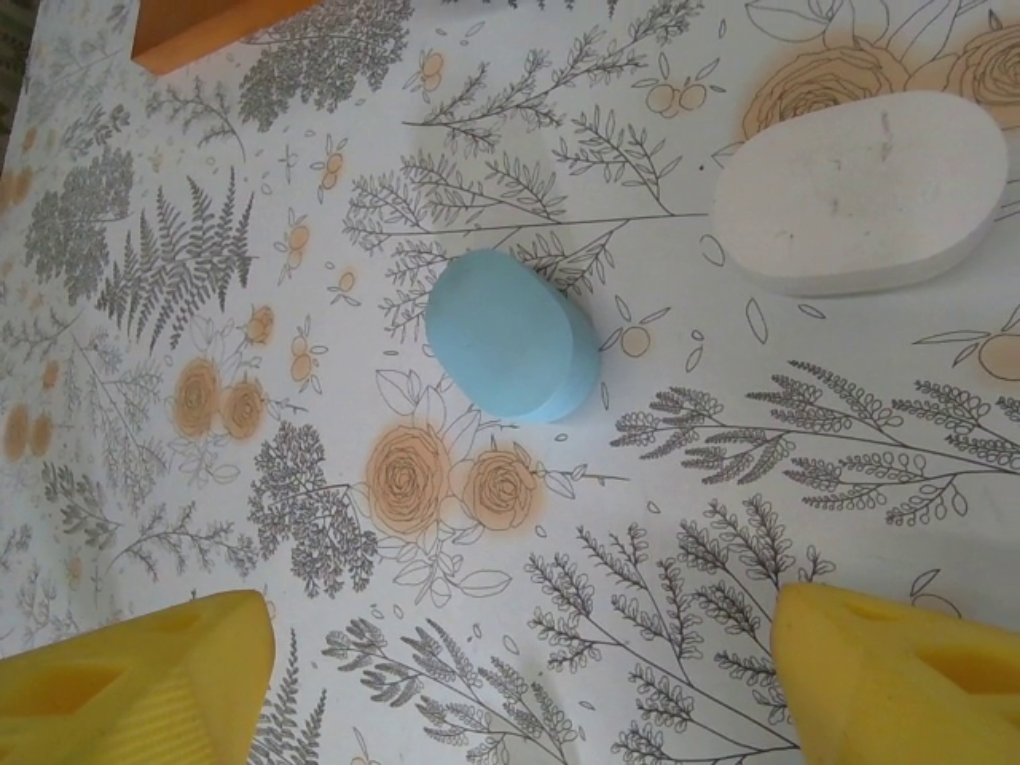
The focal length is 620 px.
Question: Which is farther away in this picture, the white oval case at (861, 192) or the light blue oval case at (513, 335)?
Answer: light blue oval case

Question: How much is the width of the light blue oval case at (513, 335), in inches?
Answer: 1.6

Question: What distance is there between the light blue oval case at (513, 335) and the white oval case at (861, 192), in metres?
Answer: 0.092

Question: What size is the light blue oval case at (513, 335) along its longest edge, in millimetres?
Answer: 60

